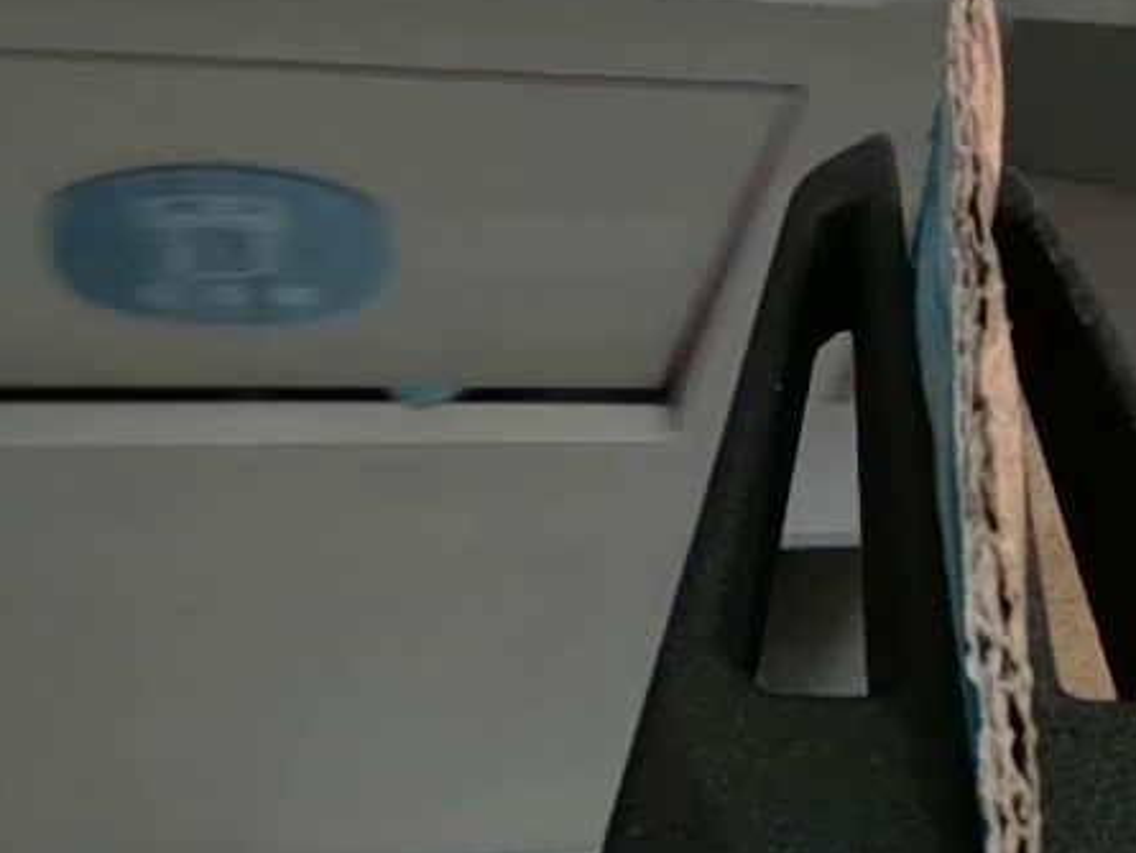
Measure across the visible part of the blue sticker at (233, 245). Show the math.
Real size ≈ 9.7 cm
Opposite edges: (52, 245), (389, 245)
Apparent size = 389 - 52 = 337 px
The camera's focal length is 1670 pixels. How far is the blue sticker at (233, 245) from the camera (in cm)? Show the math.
Depth = focal length * real size / apparent size = 1670 * 9.7 / 337 = 48.1 cm
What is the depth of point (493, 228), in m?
0.513
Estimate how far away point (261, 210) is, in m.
0.486
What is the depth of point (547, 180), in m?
0.492
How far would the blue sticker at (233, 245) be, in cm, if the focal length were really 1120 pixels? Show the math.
Depth = focal length * real size / apparent size = 1120 * 9.7 / 337 = 32.2 cm
